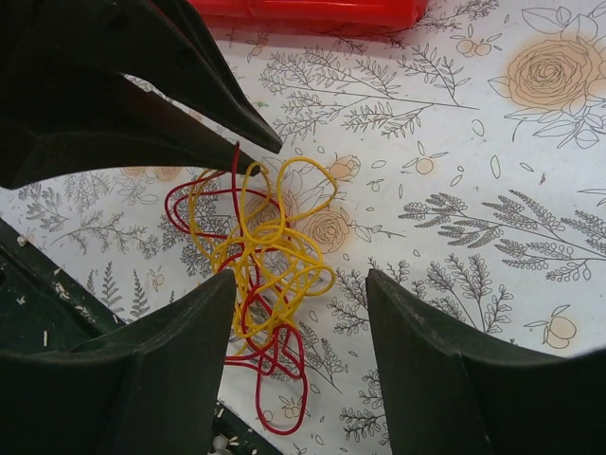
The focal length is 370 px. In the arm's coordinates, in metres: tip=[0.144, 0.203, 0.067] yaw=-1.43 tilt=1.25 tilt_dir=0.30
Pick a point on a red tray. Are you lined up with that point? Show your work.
Red tray: pixel (394, 13)
Where the gripper would land, going straight down: (346, 300)
Error right in the picture ≈ 0.043 m
Error up in the picture ≈ 0.147 m
Picture right, in the arm's axes = (cos(yaw), sin(yaw)) = (cos(-1.43), sin(-1.43)) = (0.140, -0.990)
Picture up, in the arm's axes = (-sin(yaw), cos(yaw)) = (0.990, 0.140)
Move = error right × picture right + error up × picture up = 0.043 × (0.140, -0.990) + 0.147 × (0.990, 0.140) = (0.152, -0.022) m
Target = tip + move = (0.144, 0.203) + (0.152, -0.022) = (0.296, 0.181) m
Distance to move = √(0.152² + (-0.022)²) = 0.154 m
Lined up (within 0.02 m)? 0.154 ≥ 0.02, so no
